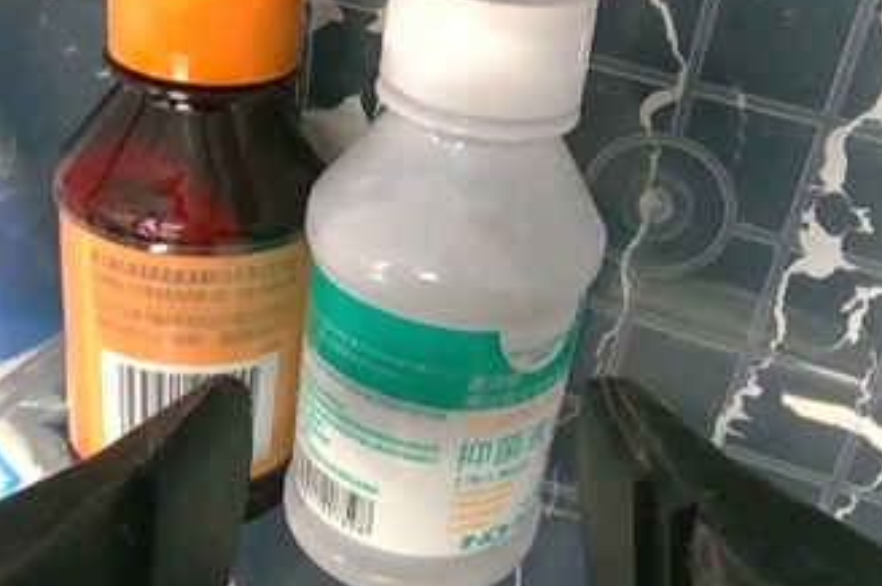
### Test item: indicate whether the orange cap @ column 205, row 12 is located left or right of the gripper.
left

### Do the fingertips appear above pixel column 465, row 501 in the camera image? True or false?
True

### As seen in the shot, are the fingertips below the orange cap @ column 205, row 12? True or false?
True

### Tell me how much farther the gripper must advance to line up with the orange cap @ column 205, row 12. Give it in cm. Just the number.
4.1

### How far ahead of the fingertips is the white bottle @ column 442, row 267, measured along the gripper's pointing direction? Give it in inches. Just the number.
0.5

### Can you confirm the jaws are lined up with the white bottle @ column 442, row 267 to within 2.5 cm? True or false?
True

